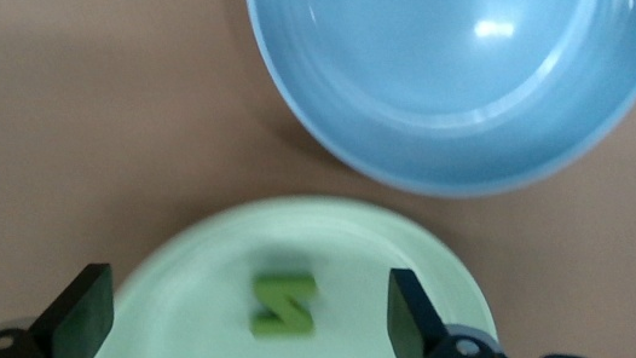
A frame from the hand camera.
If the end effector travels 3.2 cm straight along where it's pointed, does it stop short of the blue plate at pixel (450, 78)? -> yes
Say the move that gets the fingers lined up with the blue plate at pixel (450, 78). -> Go 9.2 cm right and 7.3 cm up.
